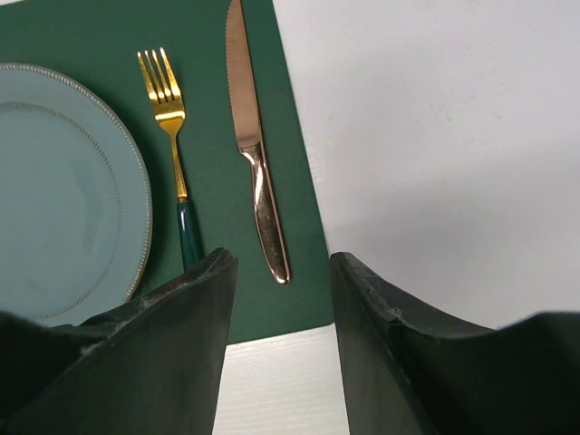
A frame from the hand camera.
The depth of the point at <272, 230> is 26.4 cm.
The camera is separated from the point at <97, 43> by 27.2 cm.
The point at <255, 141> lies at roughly 26.3 cm from the camera.
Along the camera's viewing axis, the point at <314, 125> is 26.4 cm out.
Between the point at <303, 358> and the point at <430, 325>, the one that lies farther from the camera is the point at <303, 358>.
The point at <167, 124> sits 26.8 cm from the camera.
